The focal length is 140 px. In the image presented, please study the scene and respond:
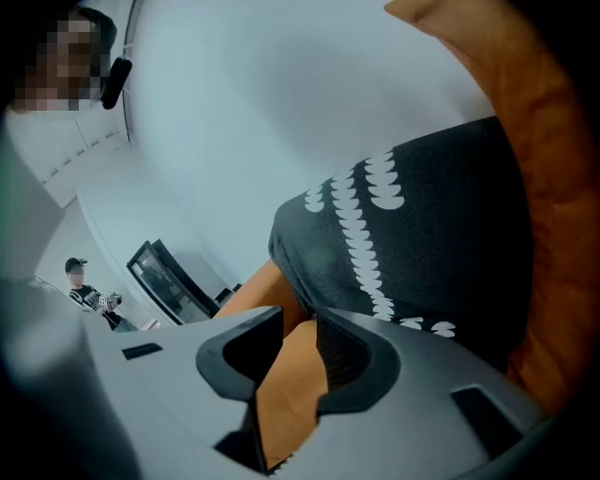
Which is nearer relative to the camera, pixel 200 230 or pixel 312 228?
pixel 312 228

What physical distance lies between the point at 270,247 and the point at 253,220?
19.9 centimetres

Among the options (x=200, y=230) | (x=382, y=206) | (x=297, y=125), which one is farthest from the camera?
(x=200, y=230)

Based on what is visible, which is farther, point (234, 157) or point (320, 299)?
point (234, 157)

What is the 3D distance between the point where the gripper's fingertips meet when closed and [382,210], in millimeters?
181

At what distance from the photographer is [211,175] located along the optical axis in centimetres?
53.5

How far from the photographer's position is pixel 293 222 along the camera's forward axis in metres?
0.33

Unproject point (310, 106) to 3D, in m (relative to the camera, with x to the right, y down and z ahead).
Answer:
(0.021, -0.248, 0.213)

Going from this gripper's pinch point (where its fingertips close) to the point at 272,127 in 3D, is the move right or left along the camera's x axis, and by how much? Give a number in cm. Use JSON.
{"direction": "left", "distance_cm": 5.6}

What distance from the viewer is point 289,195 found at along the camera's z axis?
14.65 inches

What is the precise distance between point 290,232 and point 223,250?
938 millimetres

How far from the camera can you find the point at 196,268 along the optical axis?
154.1 centimetres

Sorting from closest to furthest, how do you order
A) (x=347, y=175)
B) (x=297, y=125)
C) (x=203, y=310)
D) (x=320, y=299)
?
1. (x=347, y=175)
2. (x=297, y=125)
3. (x=320, y=299)
4. (x=203, y=310)

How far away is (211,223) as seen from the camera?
864 mm

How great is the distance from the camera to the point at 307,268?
0.34m

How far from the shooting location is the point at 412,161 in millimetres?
149

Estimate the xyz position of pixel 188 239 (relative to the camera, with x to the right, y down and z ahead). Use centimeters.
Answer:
(-139.2, 3.3, 152.5)

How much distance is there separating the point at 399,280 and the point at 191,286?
148.9cm

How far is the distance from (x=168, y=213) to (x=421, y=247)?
221.5 centimetres

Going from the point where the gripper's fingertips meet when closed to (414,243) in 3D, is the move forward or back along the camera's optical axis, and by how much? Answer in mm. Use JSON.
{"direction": "forward", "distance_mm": 65}

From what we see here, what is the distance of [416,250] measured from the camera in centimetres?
17.2

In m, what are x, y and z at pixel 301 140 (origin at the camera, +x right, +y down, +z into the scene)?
(0.004, -0.204, 0.265)

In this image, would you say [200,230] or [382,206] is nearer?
[382,206]

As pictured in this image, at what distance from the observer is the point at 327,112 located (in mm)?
207

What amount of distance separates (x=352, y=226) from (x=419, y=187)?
11.7 cm

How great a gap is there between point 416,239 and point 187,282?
4.998 ft

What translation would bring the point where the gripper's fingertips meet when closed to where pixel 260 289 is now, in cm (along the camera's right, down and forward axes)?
(-8.9, 7.5, 22.3)
